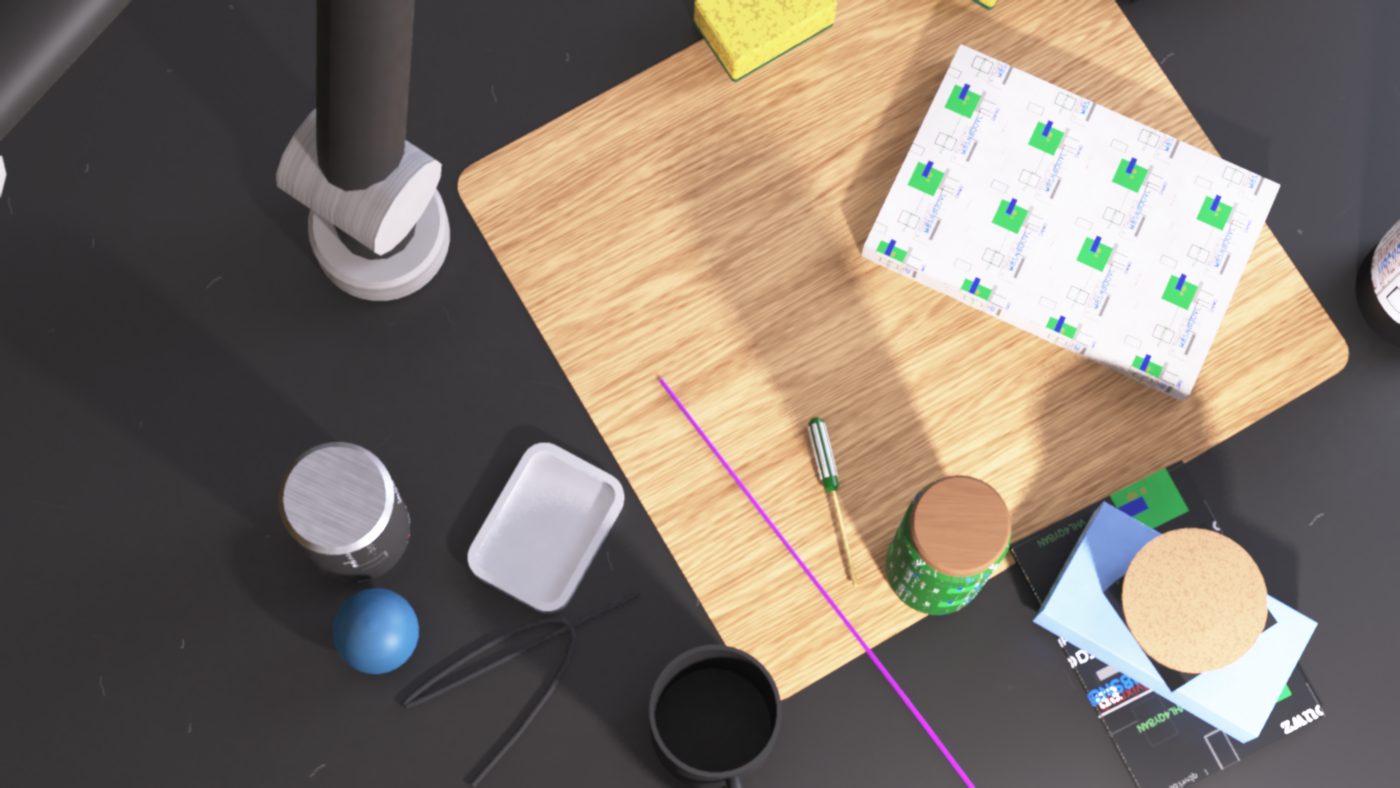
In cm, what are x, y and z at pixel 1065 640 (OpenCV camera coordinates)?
(24.7, 16.7, 159.4)

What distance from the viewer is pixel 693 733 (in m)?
1.582

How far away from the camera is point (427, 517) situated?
162.1cm

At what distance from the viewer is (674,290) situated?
1663 mm

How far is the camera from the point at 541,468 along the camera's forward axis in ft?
5.340

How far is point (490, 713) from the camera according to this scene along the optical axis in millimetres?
1588

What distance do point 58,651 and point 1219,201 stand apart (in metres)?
0.861

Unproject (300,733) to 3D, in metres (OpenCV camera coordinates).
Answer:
(-0.268, 0.228, 1.583)

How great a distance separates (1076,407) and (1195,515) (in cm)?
11.1

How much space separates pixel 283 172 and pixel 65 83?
0.267 m

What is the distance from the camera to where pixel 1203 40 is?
171.7cm

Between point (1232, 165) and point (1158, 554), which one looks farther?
point (1232, 165)

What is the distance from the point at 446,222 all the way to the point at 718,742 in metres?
0.406

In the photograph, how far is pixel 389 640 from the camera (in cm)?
154.7

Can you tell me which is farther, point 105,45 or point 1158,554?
point 105,45

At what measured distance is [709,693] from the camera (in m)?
1.589

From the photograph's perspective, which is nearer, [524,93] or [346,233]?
[346,233]
